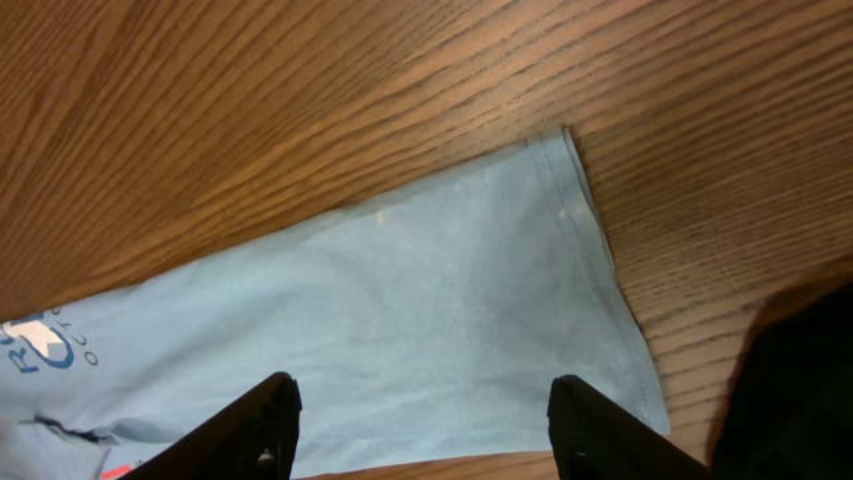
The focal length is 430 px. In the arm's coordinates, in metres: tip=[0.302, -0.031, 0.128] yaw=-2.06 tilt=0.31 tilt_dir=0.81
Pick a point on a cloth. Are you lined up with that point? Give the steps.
Cloth: at (431, 299)
Going straight down, the gripper lands at: (502, 226)
Offset right in the picture ≈ -0.037 m
Offset up in the picture ≈ -0.049 m
Picture right, in the arm's axes = (cos(yaw), sin(yaw)) = (cos(-2.06), sin(-2.06)) = (-0.470, -0.883)
Picture up, in the arm's axes = (-sin(yaw), cos(yaw)) = (0.883, -0.470)
Move = offset right × picture right + offset up × picture up = -0.037 × (-0.470, -0.883) + (-0.049) × (0.883, -0.470) = (-0.026, 0.056) m
Goal = tip + move = (0.302, -0.031) + (-0.026, 0.056) = (0.276, 0.025) m
Length of the move = √((-0.026)² + 0.056²) = 0.062 m
Lined up (within 0.02 m)? 0.062 ≥ 0.02, so no
